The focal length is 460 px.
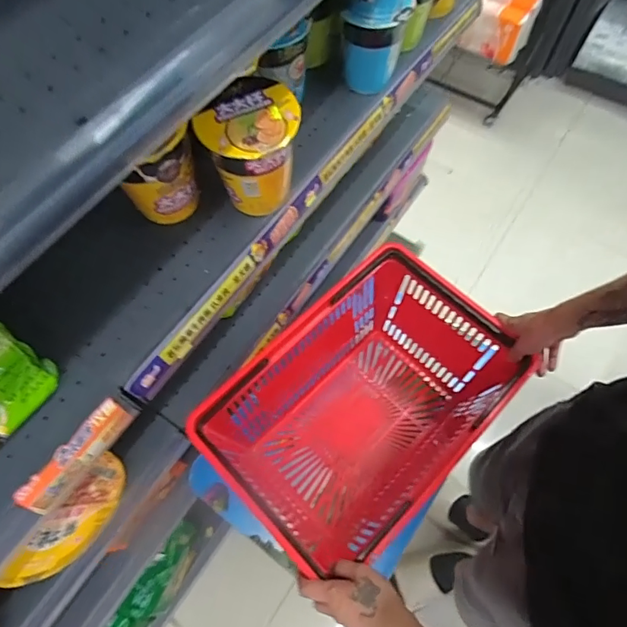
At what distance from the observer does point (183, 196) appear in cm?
58.8

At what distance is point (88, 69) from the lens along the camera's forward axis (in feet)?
1.09

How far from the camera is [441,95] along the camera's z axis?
1.84 metres

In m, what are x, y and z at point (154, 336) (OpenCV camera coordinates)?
(-0.195, 0.028, 0.562)

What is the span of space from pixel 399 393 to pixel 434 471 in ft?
0.94

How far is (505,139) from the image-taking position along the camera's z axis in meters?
1.90

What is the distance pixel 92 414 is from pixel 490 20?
162.4 centimetres

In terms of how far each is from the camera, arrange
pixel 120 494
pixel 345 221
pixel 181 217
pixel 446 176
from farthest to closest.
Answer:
pixel 446 176, pixel 345 221, pixel 120 494, pixel 181 217

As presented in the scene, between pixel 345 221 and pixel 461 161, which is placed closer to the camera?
pixel 345 221

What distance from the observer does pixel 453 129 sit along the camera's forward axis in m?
1.81

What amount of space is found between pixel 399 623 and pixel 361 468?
407mm

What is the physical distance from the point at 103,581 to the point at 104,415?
22.12 inches

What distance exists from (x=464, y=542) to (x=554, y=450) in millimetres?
916

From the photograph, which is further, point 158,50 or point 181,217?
point 181,217

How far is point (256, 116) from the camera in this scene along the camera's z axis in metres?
0.52

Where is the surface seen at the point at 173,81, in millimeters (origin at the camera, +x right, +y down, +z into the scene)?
(-107, -178, 352)

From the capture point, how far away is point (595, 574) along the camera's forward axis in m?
0.43

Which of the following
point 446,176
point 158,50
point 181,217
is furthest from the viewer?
point 446,176

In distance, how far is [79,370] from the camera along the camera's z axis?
536mm

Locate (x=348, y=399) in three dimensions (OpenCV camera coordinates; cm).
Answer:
(7.1, 17.5, 94.0)

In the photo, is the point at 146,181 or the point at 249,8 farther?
the point at 146,181

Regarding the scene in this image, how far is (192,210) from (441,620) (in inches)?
43.28

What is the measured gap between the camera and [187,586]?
111.9 cm
